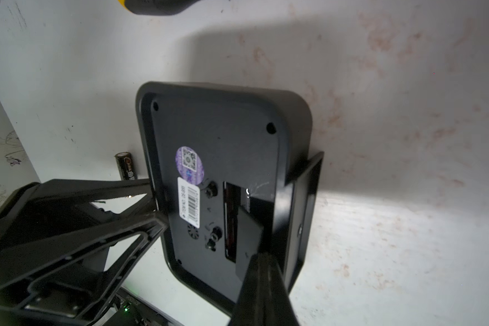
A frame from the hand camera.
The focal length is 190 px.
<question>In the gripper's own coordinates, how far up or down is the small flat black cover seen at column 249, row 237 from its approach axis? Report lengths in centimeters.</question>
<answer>up by 1.1</answer>
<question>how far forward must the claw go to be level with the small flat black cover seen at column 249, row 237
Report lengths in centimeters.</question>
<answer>0.6</answer>
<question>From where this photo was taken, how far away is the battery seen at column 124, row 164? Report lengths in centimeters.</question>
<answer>20.3</answer>
